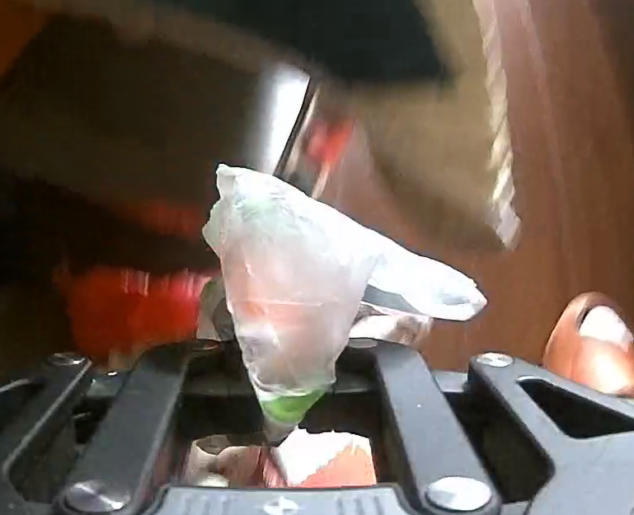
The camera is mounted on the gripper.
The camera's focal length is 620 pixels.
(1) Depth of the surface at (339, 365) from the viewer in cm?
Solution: 11.0 cm
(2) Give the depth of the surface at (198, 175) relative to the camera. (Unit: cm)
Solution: 44.6 cm
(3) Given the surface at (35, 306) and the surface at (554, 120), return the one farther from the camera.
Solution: The surface at (554, 120)
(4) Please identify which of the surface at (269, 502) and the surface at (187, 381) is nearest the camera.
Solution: The surface at (269, 502)
